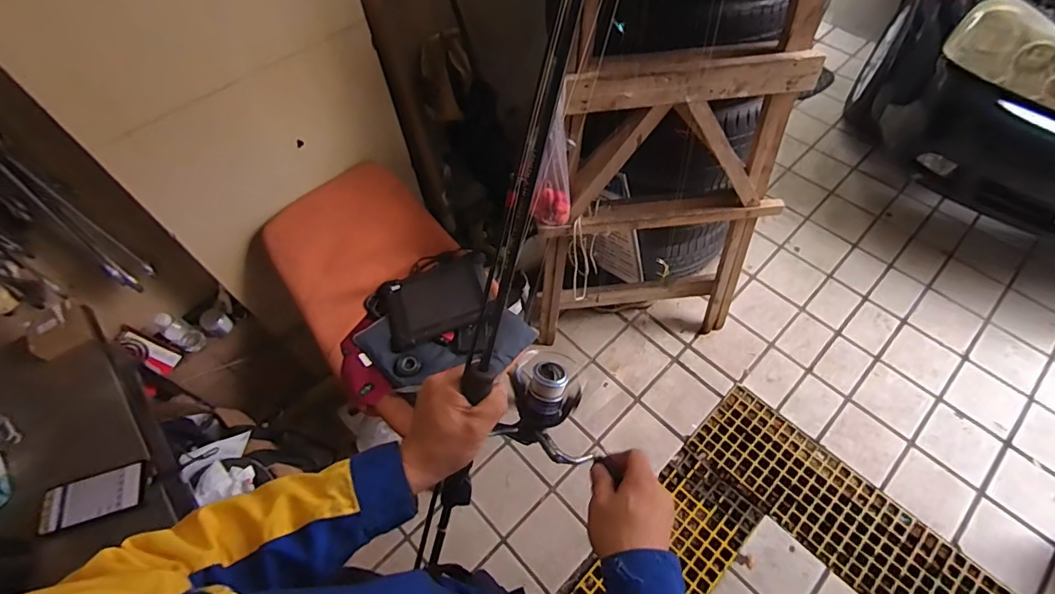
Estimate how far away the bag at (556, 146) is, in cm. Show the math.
Edge pixels: (562, 82), (562, 225)
True span: about 34.4 cm
Span in pixels = 225 - 82 = 143 px
Focal length: about 490 px
Depth = focal length * true span / span in pixels = 490 * 34.4 / 143 = 117.9 cm
